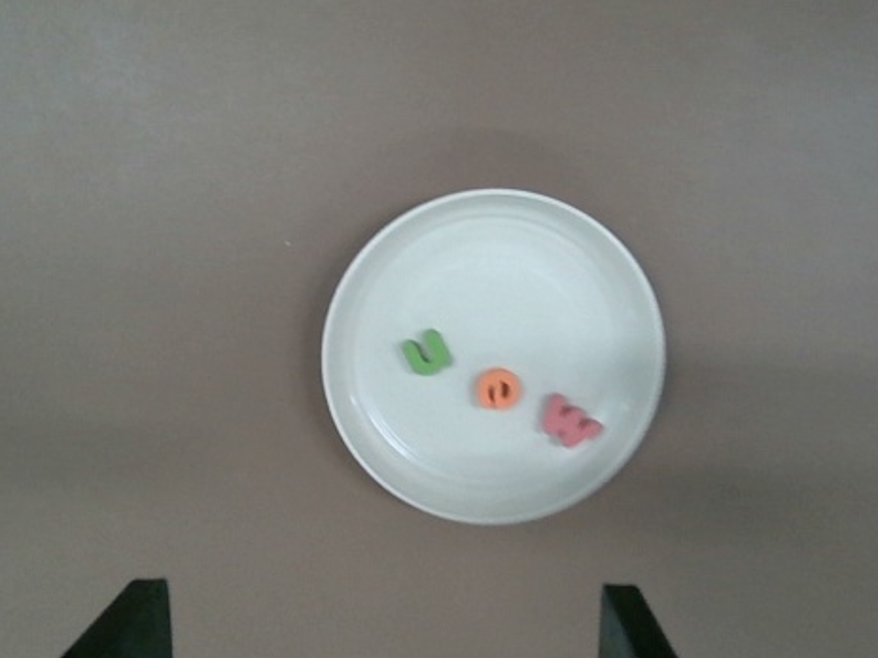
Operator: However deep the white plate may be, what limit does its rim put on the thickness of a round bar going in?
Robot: 0.19 meters
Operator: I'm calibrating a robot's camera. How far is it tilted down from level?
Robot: 80 deg
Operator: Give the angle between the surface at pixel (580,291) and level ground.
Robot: 11 deg
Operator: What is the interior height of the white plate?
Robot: 0.02 meters
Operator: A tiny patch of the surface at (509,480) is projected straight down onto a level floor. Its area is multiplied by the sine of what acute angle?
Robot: 76 deg
